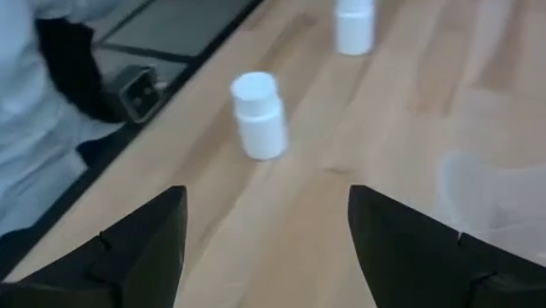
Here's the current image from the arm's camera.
Q: From the end effector's own viewpoint, up or down to point at the basket near (545, 212)?
A: down
Q: What forward advance puts the fingertips level with the basket near (545, 212)?
A: 13.8 cm
Q: Which direction and how far sideways to align the fingertips with the basket near (545, 212)?
A: right 20.2 cm
